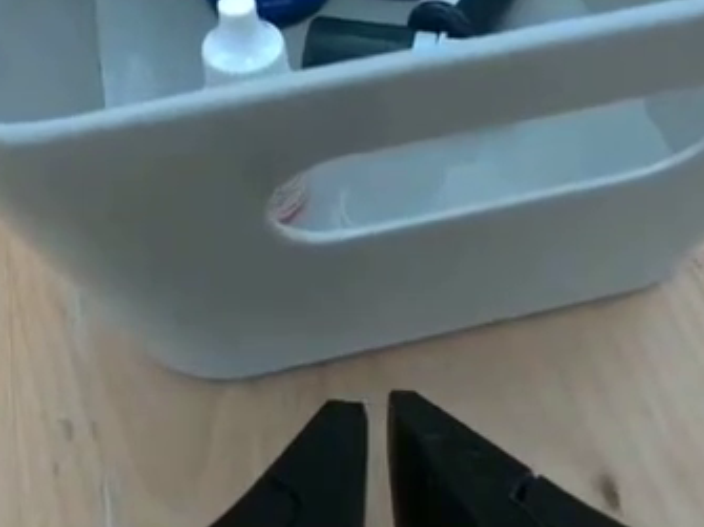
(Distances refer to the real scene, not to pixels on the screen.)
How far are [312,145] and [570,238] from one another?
0.179ft

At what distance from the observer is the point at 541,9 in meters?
0.182

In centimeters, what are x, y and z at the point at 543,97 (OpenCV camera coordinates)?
(2.0, -1.7, 7.5)

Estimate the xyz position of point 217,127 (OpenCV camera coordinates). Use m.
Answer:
(-0.013, -0.013, 0.066)

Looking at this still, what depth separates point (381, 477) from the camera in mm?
124

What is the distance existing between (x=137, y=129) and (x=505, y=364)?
93mm

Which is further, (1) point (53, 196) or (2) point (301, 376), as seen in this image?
(2) point (301, 376)

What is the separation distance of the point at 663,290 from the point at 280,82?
0.354 feet

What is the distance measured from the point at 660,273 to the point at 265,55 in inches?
3.35

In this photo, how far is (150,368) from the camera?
135 mm

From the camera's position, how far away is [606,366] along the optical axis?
0.443 feet

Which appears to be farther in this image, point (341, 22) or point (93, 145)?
point (341, 22)

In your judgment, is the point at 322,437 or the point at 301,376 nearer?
the point at 322,437

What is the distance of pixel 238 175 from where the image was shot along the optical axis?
0.242ft

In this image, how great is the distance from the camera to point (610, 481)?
0.124m

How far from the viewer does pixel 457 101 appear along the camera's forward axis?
7.1 cm

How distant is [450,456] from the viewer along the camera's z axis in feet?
0.264
